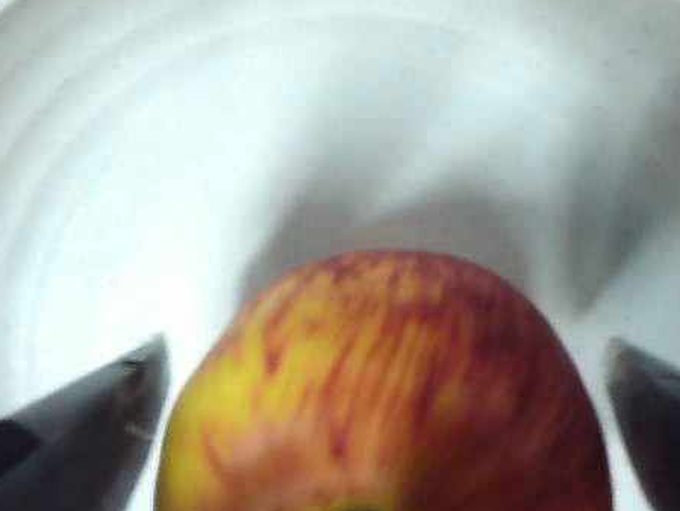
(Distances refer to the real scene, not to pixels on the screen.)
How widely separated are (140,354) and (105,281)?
34 millimetres

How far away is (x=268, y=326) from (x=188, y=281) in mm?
63

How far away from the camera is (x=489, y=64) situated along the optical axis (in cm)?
12.7

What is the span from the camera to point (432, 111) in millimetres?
135

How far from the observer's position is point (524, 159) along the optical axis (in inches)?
5.28

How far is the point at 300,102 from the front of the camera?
139 mm

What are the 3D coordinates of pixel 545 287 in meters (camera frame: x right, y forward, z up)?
(0.044, 0.143, -0.007)

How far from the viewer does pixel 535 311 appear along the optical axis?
10.4cm

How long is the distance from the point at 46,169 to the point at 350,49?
0.065 metres

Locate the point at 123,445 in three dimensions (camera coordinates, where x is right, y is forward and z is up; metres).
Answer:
(-0.035, 0.117, -0.031)

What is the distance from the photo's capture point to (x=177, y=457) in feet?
0.309

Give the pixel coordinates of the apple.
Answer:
(386, 423)

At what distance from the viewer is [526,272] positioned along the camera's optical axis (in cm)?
14.4

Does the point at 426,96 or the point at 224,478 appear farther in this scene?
the point at 426,96

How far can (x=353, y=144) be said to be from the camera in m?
0.141

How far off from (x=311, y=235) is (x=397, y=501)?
75 mm

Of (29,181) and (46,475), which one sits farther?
(29,181)

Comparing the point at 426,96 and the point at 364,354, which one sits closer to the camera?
the point at 364,354
